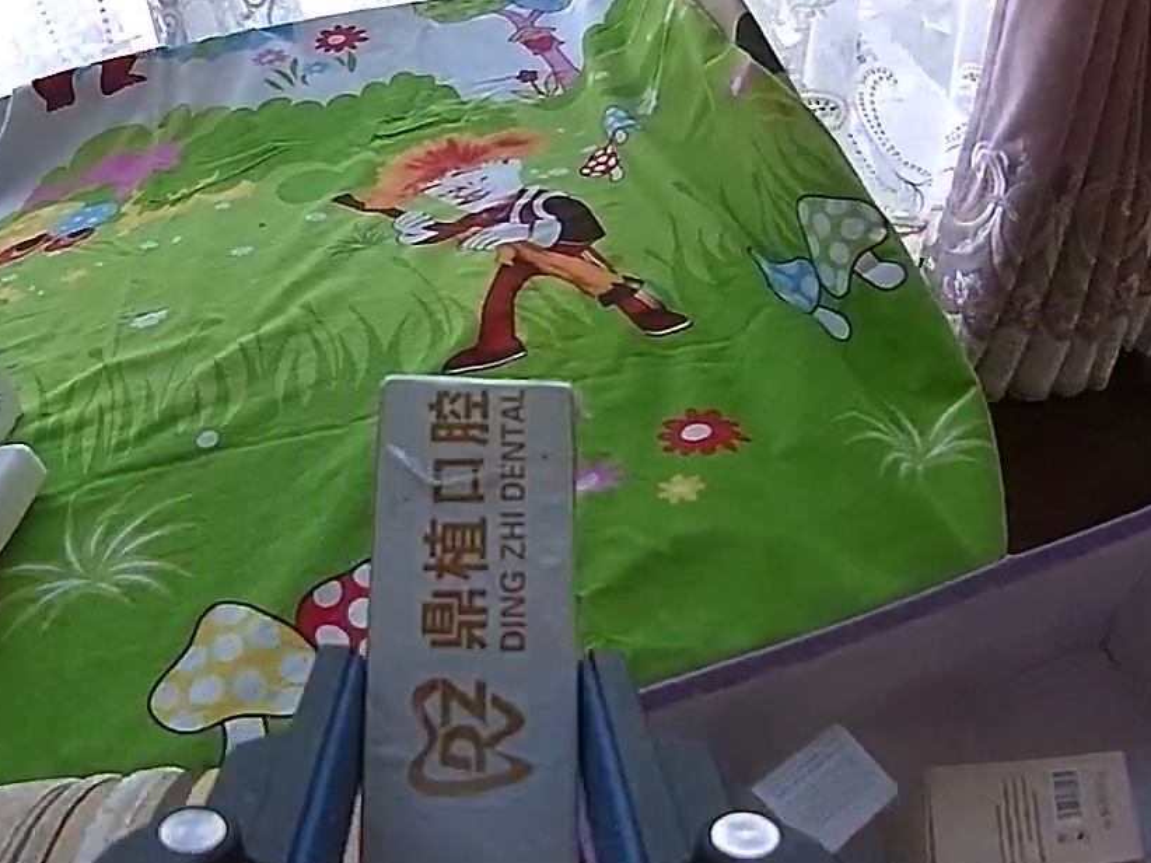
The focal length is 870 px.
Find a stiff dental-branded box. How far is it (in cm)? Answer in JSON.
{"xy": [472, 632], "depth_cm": 11.7}
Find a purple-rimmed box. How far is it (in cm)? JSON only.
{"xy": [1048, 650], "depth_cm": 32.8}
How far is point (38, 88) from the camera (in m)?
0.65
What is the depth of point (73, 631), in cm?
30.7
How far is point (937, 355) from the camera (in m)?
0.34
